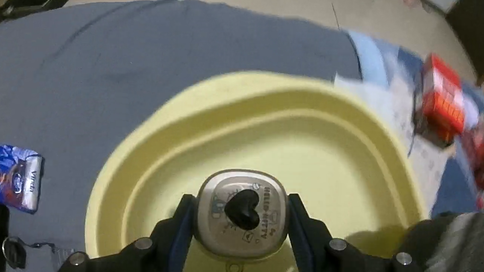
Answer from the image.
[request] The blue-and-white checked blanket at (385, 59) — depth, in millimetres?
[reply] 223 millimetres
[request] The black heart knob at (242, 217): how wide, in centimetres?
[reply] 1.3 centimetres
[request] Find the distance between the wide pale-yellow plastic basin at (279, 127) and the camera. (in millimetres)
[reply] 168 millimetres
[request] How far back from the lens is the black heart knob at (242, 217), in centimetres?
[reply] 9.4 centimetres
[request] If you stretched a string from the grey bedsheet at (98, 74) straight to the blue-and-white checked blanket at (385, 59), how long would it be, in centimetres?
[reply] 31.0 centimetres
